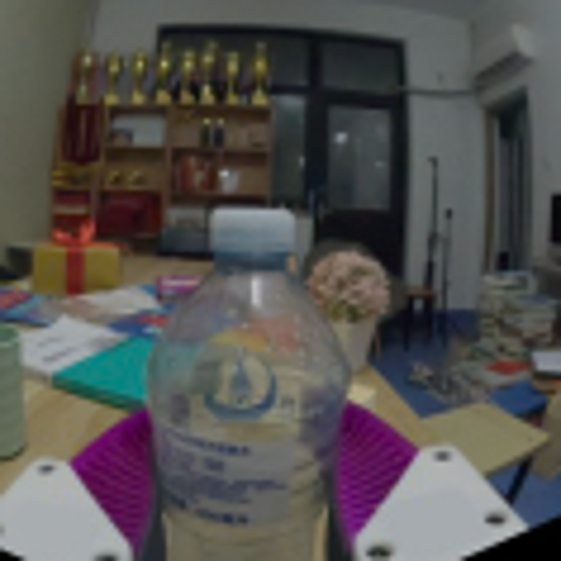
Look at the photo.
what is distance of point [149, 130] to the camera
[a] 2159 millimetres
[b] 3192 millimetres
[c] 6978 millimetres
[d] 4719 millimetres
b
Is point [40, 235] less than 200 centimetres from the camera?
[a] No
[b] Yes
a
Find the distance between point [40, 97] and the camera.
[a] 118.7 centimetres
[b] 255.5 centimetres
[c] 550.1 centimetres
b
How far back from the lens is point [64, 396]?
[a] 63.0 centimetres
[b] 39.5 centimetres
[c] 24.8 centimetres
b
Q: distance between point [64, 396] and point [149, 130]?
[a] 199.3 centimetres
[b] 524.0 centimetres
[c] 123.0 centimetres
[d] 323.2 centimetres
d
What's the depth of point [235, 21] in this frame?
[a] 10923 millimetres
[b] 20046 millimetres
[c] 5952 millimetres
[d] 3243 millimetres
d
